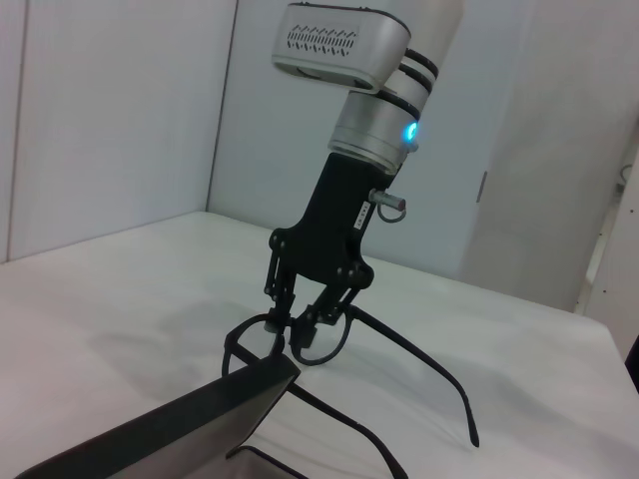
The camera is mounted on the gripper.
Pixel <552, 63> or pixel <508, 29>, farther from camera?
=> pixel <552, 63>
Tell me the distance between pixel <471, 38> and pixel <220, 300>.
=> 479 mm
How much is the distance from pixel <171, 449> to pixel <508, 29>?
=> 702 mm
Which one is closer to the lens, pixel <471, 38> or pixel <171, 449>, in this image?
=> pixel <171, 449>
